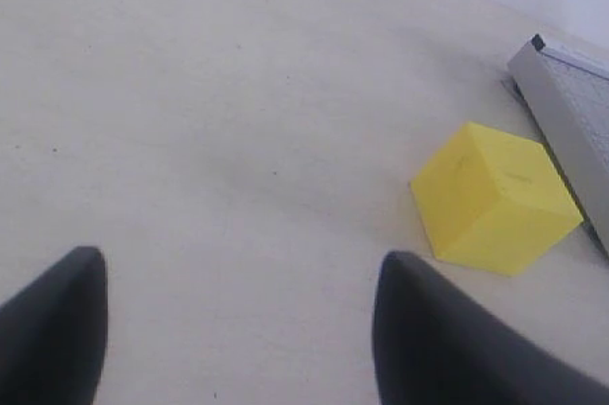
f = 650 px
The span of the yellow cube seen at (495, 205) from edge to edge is 8.9 centimetres.
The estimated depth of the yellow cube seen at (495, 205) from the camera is 35.3 centimetres.
